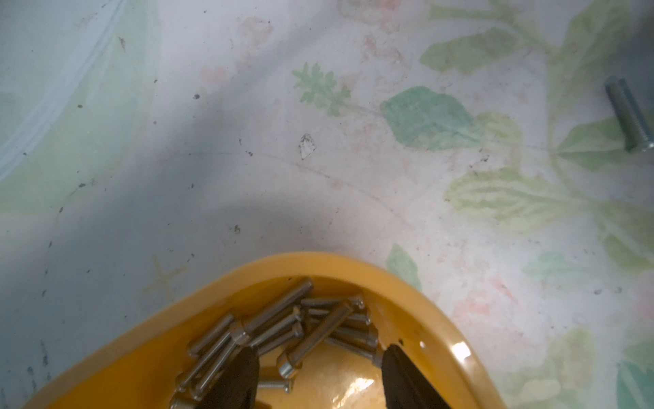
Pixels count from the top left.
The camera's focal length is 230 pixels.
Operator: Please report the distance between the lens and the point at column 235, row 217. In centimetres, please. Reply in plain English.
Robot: The camera sees the point at column 235, row 217 at a depth of 13.2 cm.
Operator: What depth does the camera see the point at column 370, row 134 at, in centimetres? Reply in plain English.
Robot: Looking through the camera, the point at column 370, row 134 is about 12.4 cm away.
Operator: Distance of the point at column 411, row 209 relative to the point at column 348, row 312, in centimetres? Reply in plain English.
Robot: As the crow flies, the point at column 348, row 312 to the point at column 411, row 209 is 5.9 cm.
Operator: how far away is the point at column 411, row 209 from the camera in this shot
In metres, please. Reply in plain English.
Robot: Measured from the camera, the point at column 411, row 209 is 0.121 m away.
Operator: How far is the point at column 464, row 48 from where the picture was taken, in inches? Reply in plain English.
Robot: The point at column 464, row 48 is at a depth of 4.7 in.
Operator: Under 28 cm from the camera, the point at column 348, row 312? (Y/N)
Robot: Y
